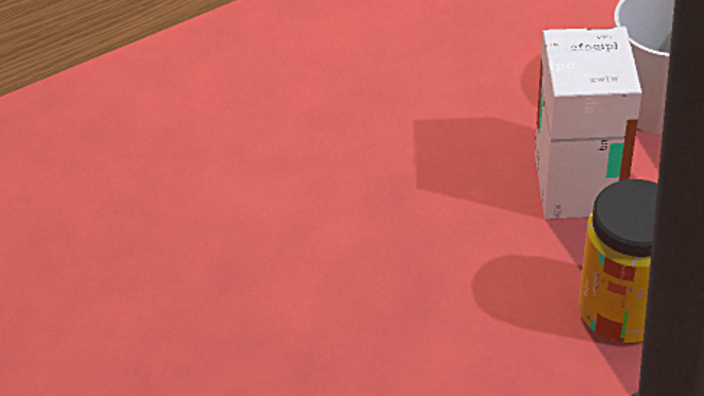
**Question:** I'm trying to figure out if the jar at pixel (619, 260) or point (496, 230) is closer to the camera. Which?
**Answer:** The jar at pixel (619, 260), it seems.

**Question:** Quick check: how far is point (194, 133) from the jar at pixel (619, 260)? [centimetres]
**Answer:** Estimated: 39.9 centimeters.

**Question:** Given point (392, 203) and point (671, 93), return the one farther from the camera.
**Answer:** Point (392, 203) sits farther back.

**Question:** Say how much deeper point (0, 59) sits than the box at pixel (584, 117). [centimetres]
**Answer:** Estimated 129.3 centimeters.

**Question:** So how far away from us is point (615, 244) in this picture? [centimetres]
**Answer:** Point (615, 244) sits about 87.1 centimeters away.

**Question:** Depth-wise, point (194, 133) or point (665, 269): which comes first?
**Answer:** Point (665, 269) is closer to the camera.

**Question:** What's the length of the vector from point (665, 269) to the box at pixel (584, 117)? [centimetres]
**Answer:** About 36.1 centimeters.

